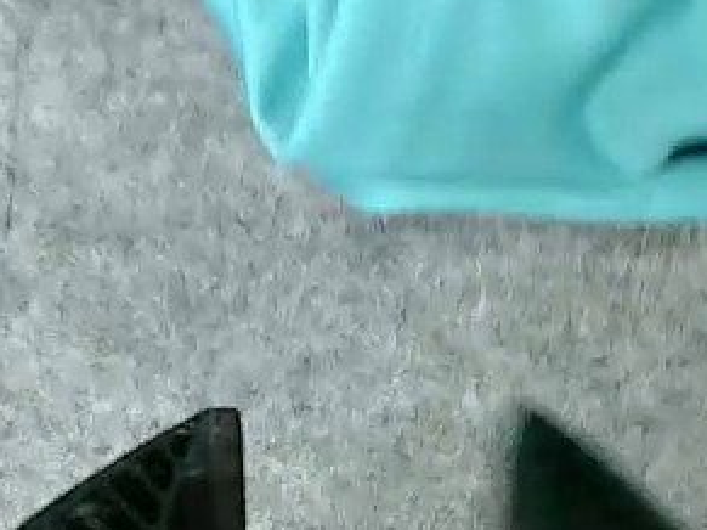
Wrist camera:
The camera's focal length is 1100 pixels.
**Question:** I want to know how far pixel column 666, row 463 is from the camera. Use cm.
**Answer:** 23.0 cm

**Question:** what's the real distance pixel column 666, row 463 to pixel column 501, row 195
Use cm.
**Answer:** 8.1 cm

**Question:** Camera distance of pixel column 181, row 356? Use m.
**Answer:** 0.214 m

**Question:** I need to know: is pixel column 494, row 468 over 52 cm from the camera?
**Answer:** no

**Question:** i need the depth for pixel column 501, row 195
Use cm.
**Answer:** 18.1 cm

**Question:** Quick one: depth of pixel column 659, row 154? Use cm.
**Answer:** 18.4 cm

